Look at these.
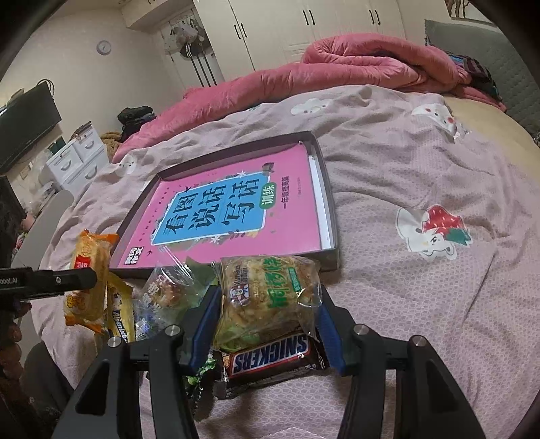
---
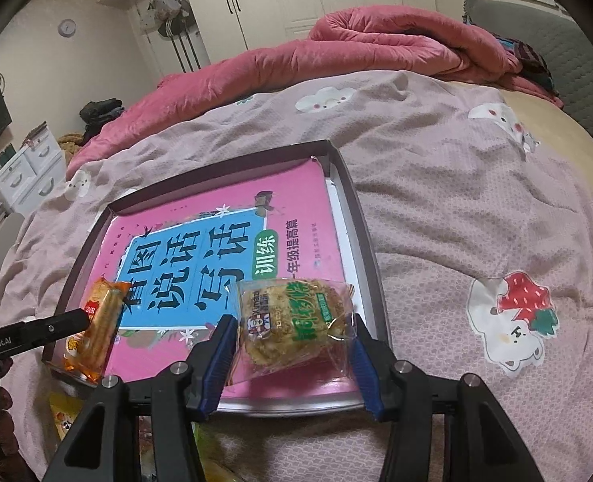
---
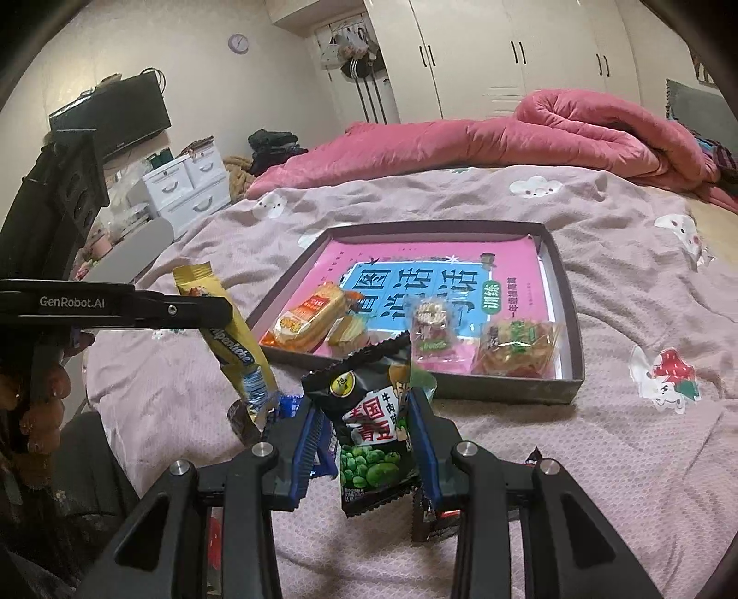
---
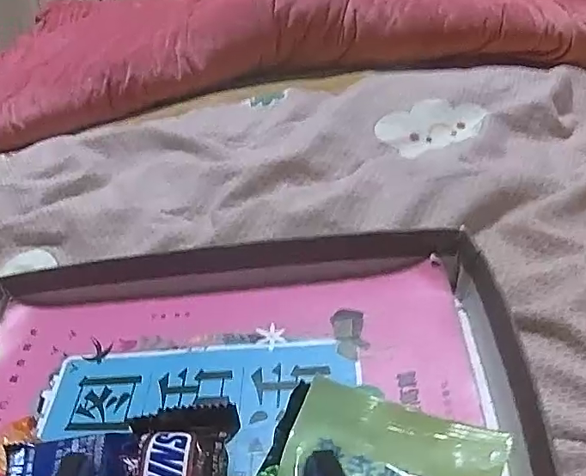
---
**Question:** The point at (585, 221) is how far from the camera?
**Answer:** 31 centimeters.

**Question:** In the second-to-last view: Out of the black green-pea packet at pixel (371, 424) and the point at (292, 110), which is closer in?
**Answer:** The black green-pea packet at pixel (371, 424).

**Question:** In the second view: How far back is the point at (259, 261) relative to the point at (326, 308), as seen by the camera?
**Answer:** 7 centimeters.

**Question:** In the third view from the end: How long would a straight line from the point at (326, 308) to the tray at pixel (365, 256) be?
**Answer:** 5 centimeters.

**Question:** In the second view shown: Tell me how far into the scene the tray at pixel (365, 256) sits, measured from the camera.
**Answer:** 14 centimeters.

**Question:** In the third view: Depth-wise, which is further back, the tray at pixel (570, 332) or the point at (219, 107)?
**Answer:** The point at (219, 107).

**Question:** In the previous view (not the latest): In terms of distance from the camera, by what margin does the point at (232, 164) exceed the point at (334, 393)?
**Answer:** 139 centimeters.

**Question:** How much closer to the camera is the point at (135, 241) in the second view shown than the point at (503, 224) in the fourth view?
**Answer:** 8 centimeters.

